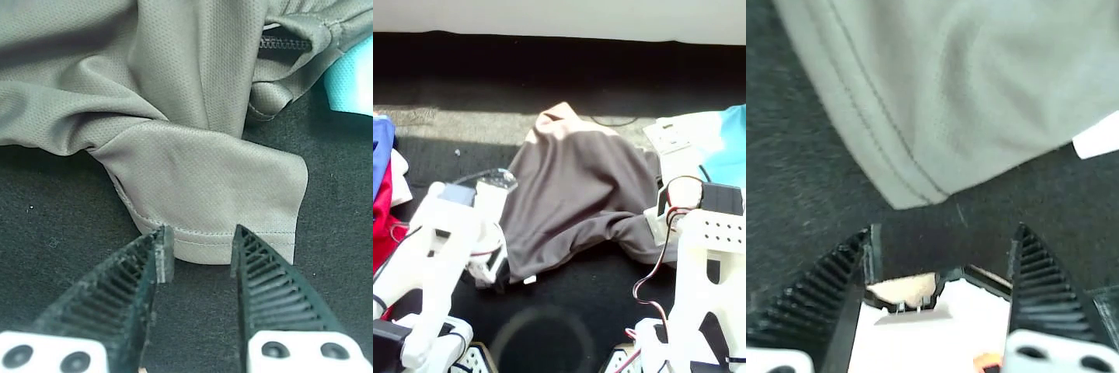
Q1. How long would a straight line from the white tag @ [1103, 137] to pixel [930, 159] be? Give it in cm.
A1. 6.3

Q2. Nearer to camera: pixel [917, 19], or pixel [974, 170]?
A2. pixel [917, 19]

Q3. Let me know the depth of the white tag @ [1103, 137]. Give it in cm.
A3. 14.1

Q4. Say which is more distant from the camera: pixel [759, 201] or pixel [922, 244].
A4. pixel [922, 244]

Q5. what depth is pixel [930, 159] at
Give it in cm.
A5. 14.0

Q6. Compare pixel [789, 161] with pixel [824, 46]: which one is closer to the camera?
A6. pixel [824, 46]

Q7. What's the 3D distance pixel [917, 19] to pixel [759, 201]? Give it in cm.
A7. 9.0

